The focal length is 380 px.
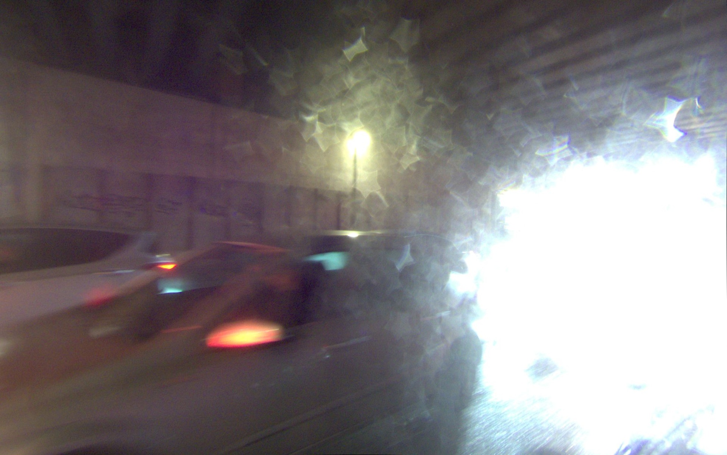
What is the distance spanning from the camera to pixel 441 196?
18.2 metres

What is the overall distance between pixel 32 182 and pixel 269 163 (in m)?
5.90

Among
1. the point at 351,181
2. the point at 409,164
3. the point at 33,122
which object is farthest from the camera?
the point at 409,164

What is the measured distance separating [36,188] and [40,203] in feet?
1.05

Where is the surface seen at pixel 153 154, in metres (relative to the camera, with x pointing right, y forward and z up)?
(-5.44, 9.99, 1.77)

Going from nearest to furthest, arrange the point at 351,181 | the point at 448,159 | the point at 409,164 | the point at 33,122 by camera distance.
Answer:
1. the point at 33,122
2. the point at 351,181
3. the point at 409,164
4. the point at 448,159

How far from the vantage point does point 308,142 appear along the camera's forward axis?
13124mm

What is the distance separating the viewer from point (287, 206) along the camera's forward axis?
41.5 feet

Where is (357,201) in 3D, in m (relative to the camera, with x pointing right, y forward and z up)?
(-0.04, 14.62, 0.80)

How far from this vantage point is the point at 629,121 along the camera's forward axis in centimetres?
1365

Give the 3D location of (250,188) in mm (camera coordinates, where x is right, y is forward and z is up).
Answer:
(-3377, 11791, 1055)

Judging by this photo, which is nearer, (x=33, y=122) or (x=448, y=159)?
(x=33, y=122)

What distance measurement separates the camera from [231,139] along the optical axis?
1138 cm

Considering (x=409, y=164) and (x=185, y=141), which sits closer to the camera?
(x=185, y=141)

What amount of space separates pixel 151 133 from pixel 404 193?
9.95 metres

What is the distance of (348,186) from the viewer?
14.4 m

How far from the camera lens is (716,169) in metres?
57.5

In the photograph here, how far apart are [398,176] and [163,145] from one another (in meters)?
9.21

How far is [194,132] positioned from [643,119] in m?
15.0

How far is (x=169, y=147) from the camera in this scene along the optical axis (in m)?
10.2

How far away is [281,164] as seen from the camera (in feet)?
40.9

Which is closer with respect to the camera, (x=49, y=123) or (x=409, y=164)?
(x=49, y=123)

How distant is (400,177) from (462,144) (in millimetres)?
4828
